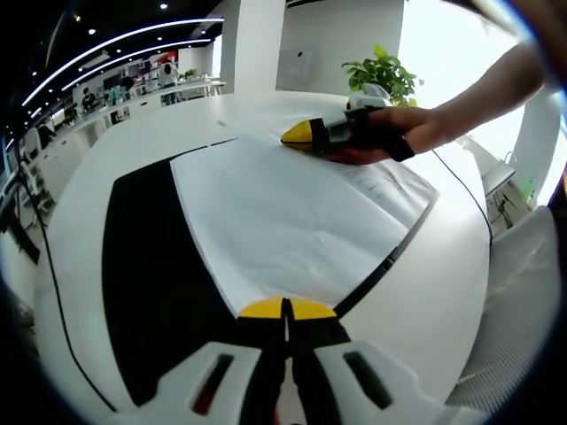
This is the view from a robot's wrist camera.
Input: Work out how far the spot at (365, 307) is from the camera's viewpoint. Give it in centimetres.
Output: 12.2
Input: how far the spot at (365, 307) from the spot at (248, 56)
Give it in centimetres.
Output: 297.8
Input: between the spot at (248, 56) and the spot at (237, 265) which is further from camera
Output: spot at (248, 56)
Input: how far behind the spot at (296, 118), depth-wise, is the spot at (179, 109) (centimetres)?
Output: 9.7
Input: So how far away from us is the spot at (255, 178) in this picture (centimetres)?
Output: 22.5
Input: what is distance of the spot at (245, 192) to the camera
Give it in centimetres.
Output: 20.5
